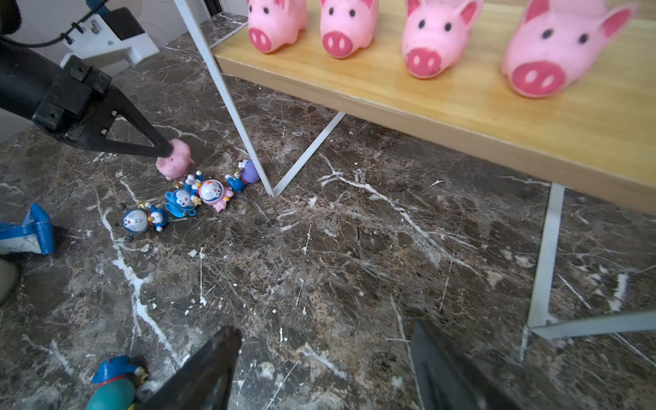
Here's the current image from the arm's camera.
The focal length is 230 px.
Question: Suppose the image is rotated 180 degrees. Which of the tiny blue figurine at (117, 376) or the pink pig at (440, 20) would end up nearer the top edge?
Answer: the tiny blue figurine

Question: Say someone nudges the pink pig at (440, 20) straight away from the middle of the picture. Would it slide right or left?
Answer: right

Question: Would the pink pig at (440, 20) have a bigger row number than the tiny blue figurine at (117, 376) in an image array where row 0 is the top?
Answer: no

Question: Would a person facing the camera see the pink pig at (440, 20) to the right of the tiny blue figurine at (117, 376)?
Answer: no

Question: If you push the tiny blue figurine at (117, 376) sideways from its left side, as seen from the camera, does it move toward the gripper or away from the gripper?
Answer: toward the gripper

